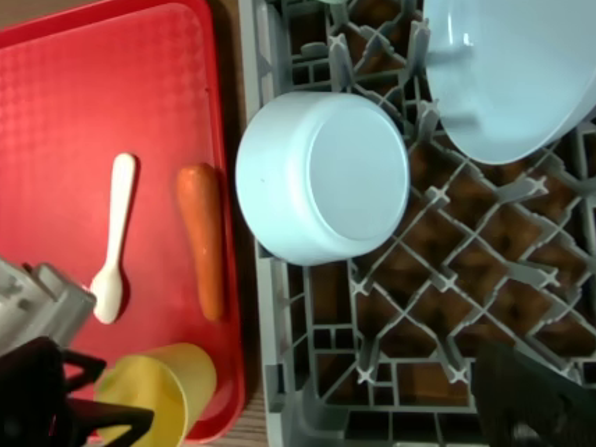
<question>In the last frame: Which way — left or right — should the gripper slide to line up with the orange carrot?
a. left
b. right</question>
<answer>a.</answer>
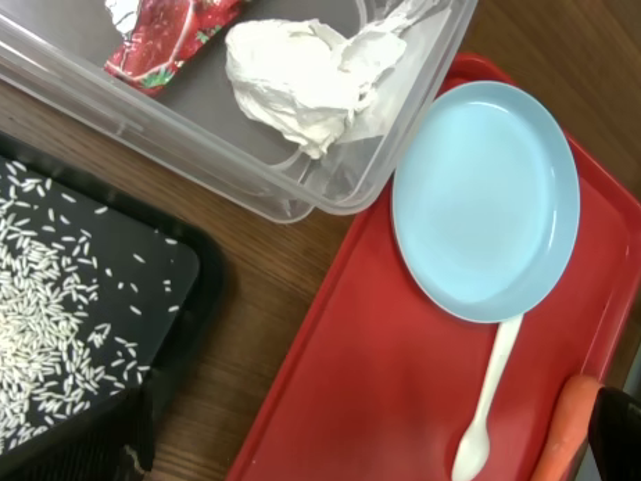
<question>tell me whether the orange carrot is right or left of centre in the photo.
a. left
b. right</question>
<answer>b.</answer>
